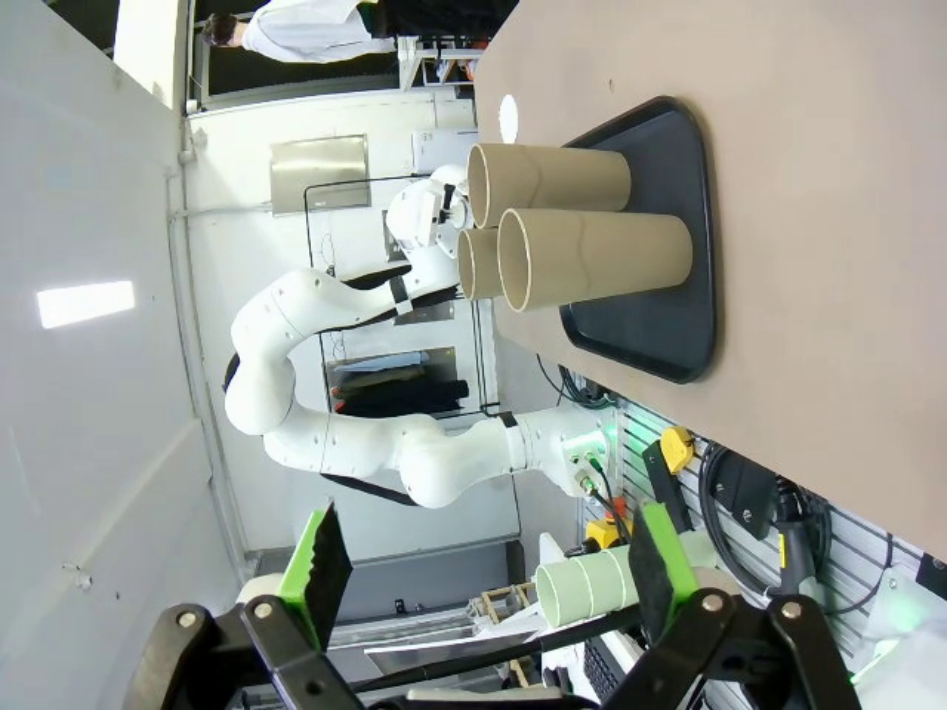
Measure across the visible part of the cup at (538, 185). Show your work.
True span: about 17.1 cm
Opposite edges: (468, 185), (631, 185)
Span in pixels = 631 - 468 = 163 px
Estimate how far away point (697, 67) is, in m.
0.38
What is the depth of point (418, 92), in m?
4.06
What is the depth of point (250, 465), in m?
4.19
